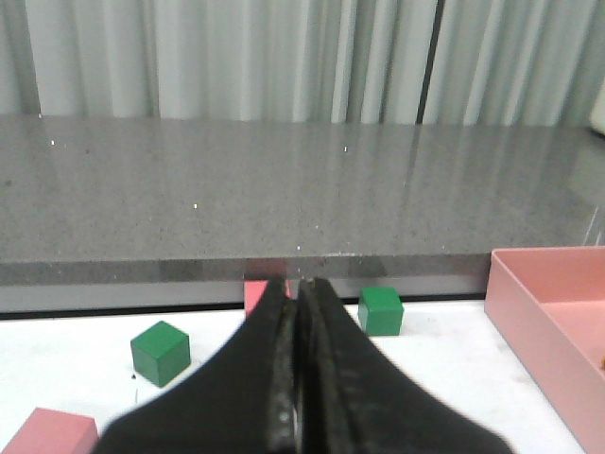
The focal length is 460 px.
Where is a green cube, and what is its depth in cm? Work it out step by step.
Pixel: (161, 349)
Edges: (137, 371), (184, 333)
Apparent span = sqrt((184 - 137)^2 + (371 - 333)^2) = 60 px
Real span ≈ 7.0 cm
Distance from the camera = focal length * real span / apparent span = 460 * 7.0 / 60 = 53.7 cm
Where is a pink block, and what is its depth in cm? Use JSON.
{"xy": [49, 432], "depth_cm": 42.3}
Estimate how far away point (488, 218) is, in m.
0.775
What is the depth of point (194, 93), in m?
1.159
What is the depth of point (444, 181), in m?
0.911
